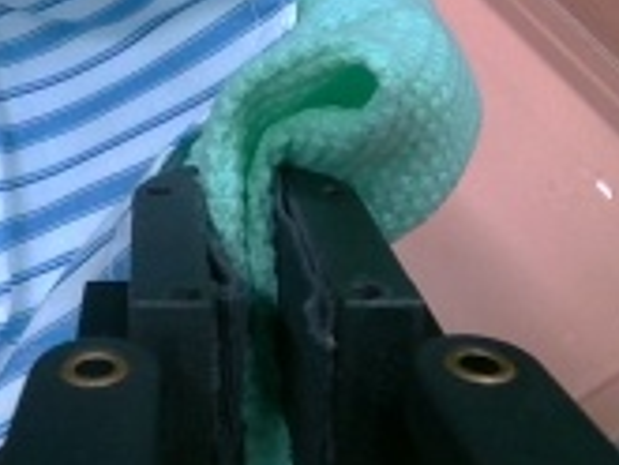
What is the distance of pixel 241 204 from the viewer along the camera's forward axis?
0.095 m

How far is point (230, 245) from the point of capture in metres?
0.093

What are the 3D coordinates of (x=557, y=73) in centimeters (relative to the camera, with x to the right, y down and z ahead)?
(8.0, -5.3, 28.3)

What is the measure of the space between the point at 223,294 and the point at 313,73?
0.092ft

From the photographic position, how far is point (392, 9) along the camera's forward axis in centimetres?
9.8

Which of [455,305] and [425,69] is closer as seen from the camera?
[425,69]

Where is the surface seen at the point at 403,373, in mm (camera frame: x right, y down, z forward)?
(8, 12, 74)

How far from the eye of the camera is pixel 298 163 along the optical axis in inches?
3.84

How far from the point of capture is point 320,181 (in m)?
0.096

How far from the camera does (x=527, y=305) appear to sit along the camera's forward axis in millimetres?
244

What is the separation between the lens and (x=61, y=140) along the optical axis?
0.111m

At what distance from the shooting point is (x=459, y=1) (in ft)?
0.958

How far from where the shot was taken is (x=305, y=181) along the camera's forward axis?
9.5cm

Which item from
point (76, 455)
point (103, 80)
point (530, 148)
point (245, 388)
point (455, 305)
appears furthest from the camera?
point (530, 148)

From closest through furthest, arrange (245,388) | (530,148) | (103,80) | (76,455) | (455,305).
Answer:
(76,455)
(245,388)
(103,80)
(455,305)
(530,148)

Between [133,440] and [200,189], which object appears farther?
[200,189]

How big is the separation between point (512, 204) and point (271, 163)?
6.83 inches

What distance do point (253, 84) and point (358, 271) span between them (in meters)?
0.028

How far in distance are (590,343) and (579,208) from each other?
0.042 meters

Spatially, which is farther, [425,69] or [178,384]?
[425,69]

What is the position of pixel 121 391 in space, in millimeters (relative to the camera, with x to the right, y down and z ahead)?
(-15, 12, 63)

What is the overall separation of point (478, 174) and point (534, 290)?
0.039 m
